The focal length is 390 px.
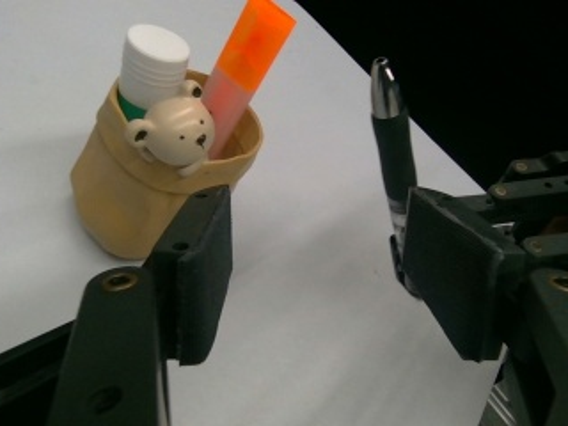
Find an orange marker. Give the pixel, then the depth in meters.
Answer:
(245, 61), 0.187 meters

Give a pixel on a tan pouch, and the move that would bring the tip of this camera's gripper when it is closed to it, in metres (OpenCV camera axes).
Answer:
[149, 190], offset (-0.072, -0.012, 0.061)

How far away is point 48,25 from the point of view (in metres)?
0.29

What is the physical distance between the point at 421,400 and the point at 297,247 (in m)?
0.13

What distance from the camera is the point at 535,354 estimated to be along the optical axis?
6.8 cm

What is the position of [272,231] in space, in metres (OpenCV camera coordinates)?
(-0.008, 0.013, 0.275)

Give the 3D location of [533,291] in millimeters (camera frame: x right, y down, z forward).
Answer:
(45, 14, 69)

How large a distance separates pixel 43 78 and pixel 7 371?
251 millimetres

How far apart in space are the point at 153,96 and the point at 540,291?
153 millimetres

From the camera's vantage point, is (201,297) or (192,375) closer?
(201,297)

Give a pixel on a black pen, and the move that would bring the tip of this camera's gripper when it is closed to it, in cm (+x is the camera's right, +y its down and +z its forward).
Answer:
(393,151), offset (2.3, -2.2, 1.3)

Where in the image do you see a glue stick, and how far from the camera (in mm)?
(149, 63), 152 mm

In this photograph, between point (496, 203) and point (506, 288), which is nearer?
point (506, 288)

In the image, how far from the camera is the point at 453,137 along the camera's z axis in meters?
0.69

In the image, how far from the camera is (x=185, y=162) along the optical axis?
6.07 inches

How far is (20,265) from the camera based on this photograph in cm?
18.4

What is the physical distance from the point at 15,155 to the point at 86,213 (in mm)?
64

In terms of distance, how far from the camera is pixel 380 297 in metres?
0.29

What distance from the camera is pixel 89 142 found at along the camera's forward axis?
189 mm

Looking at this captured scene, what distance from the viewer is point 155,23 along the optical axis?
0.36 metres

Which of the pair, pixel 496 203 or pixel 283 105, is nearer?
pixel 496 203
